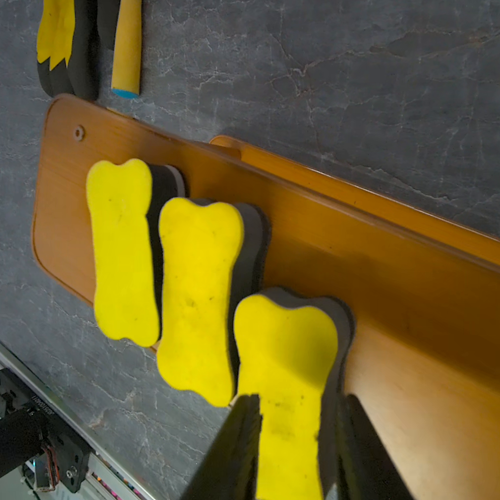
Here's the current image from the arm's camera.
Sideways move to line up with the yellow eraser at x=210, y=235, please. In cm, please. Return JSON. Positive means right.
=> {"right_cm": -3}
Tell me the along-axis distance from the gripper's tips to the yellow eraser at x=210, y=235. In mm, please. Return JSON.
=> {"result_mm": 42}
